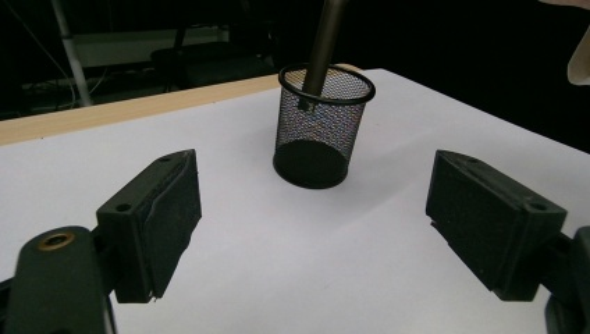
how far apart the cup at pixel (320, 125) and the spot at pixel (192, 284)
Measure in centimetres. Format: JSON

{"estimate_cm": 15.8}

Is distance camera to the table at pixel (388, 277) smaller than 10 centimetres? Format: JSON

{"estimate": false}

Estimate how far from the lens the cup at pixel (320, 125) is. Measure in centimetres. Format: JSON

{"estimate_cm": 26.0}

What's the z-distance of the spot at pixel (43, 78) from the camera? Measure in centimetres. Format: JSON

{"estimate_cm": 142.6}

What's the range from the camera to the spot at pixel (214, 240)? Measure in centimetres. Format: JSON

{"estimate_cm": 23.7}

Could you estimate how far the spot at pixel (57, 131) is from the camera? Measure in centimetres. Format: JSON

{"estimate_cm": 35.5}

